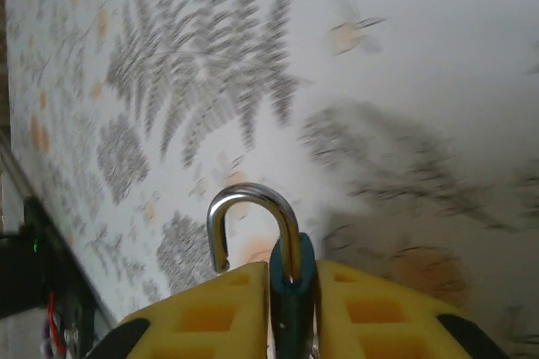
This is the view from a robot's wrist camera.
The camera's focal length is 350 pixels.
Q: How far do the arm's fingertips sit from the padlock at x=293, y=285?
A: 1.0 cm.
